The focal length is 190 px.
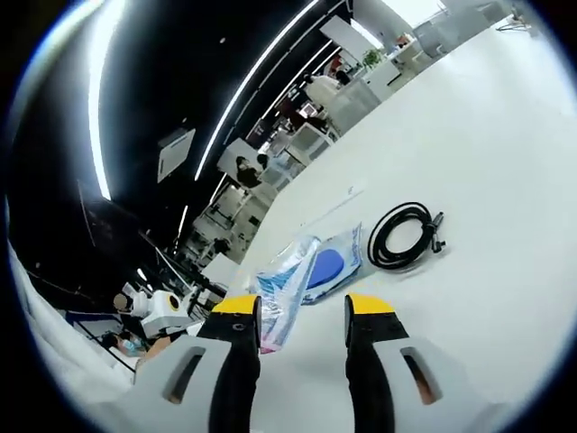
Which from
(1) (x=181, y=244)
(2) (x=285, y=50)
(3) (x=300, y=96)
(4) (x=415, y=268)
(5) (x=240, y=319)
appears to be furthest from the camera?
(1) (x=181, y=244)

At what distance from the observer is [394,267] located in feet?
0.714

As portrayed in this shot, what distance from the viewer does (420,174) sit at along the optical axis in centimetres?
28.9

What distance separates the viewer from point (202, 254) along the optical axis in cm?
509.2

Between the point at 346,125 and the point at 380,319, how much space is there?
1623 mm

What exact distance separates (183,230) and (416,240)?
6.051m

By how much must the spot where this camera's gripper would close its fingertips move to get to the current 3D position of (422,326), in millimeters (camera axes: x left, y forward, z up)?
(-115, 11, -65)

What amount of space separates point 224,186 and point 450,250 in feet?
18.726

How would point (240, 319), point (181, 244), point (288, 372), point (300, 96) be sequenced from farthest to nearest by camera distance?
point (181, 244), point (300, 96), point (288, 372), point (240, 319)

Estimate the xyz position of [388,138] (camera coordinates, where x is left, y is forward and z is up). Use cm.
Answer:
(-25.8, 48.6, 20.8)

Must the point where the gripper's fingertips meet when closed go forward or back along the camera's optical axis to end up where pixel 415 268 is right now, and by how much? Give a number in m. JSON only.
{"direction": "forward", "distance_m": 0.070}

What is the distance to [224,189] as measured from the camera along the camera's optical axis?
17.341 ft

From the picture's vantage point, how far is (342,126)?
1.483m

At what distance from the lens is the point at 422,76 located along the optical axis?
21.66 inches

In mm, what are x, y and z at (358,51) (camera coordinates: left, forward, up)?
(-1619, 3718, 4356)

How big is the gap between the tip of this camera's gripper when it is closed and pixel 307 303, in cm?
22.7

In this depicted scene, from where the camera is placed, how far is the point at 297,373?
21.1 centimetres

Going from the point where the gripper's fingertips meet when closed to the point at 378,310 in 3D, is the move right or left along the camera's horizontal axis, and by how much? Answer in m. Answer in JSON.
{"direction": "right", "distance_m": 0.029}

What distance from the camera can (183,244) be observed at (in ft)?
16.331

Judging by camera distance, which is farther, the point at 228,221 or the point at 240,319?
the point at 228,221

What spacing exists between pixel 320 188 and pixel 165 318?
62.0 centimetres

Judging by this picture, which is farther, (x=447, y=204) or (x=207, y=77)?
(x=207, y=77)

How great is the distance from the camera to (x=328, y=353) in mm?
206

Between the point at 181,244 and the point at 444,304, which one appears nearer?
the point at 444,304

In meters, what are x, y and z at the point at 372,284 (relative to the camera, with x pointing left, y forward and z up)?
(-0.102, 0.238, -0.104)

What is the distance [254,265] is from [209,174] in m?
5.314

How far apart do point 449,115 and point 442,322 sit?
0.412 m
